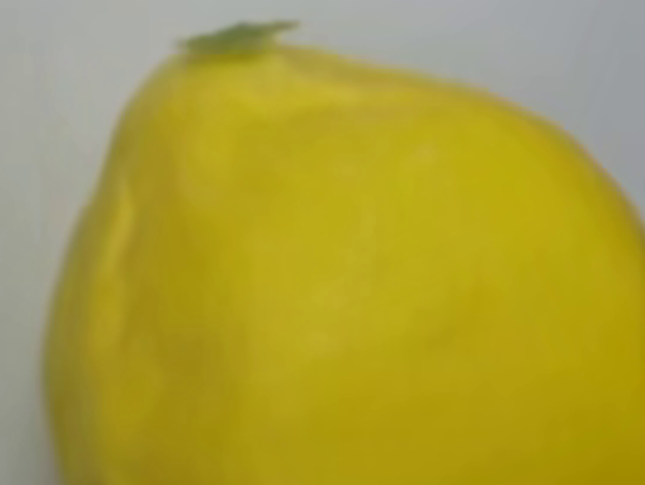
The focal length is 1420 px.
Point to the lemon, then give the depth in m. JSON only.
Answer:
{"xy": [395, 476], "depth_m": 0.114}

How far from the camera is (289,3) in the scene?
174 millimetres

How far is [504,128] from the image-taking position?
13.1cm

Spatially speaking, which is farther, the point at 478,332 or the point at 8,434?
the point at 8,434

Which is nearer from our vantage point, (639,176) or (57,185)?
(57,185)

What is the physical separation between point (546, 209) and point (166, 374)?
0.120 feet

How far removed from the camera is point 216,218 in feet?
0.420

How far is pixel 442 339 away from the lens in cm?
11.8

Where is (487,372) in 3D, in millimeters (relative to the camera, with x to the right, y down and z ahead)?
(14, 11, 118)

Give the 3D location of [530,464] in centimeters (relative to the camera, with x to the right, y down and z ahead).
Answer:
(1.7, 1.8, 11.7)

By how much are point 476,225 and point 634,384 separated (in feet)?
0.064

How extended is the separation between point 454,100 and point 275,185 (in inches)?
0.77

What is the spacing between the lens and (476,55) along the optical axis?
18.5cm

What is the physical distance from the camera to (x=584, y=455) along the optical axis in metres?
0.119

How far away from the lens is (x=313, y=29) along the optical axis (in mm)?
176

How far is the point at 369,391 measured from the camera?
0.116 metres

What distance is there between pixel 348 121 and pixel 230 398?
29mm

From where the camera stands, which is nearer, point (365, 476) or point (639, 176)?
point (365, 476)
